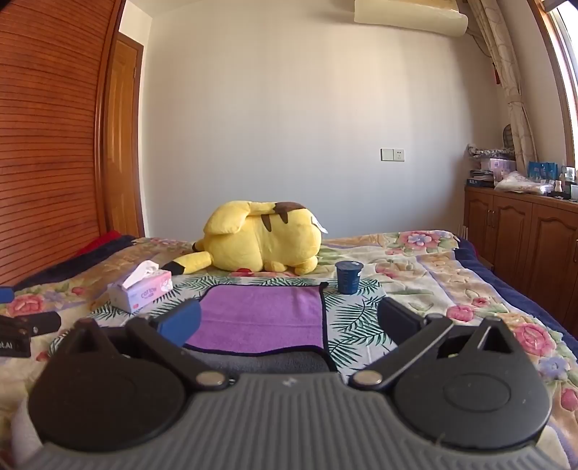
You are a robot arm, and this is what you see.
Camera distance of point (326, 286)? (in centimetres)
64 cm
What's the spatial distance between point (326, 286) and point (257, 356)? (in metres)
0.32 m
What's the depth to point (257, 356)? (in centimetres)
36 cm
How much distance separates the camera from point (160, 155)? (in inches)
71 in
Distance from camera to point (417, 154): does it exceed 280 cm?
no
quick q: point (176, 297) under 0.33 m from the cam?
no
